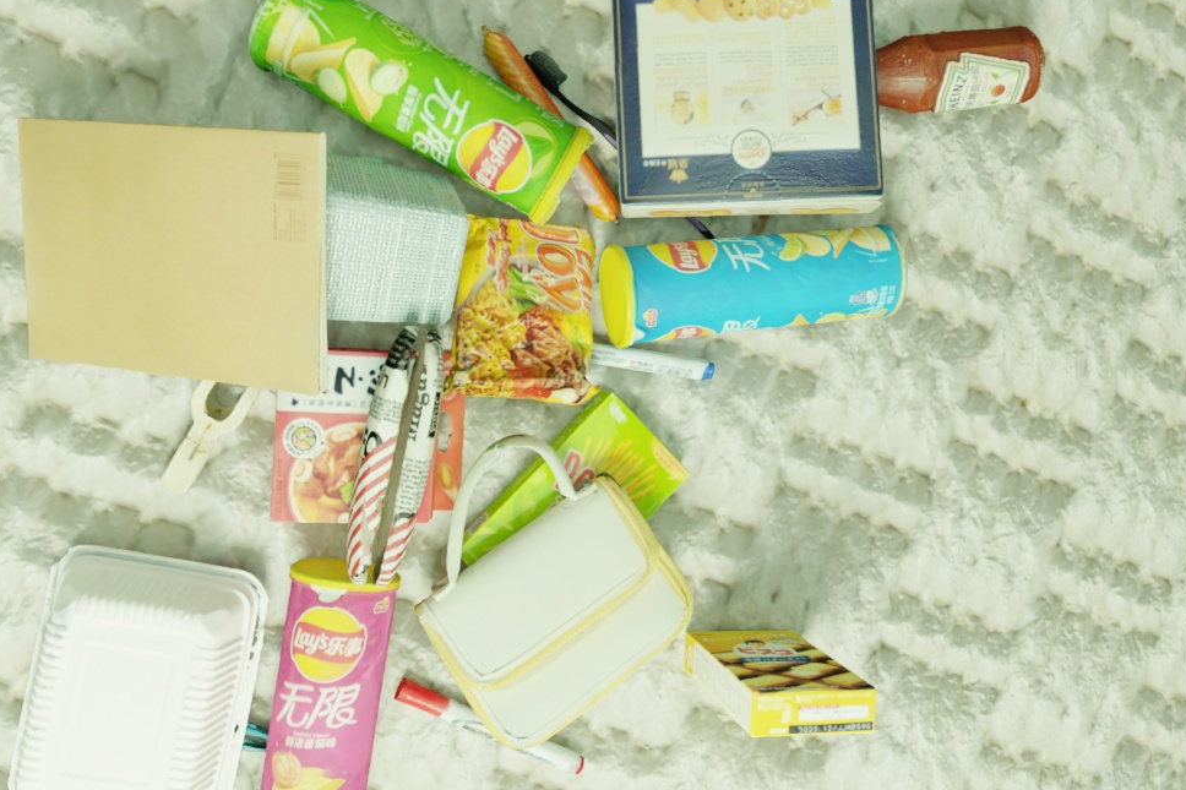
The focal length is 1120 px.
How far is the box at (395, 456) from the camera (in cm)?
69.5
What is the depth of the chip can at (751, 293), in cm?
80.0
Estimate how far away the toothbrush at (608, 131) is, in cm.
80.2
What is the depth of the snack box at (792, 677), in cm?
77.6
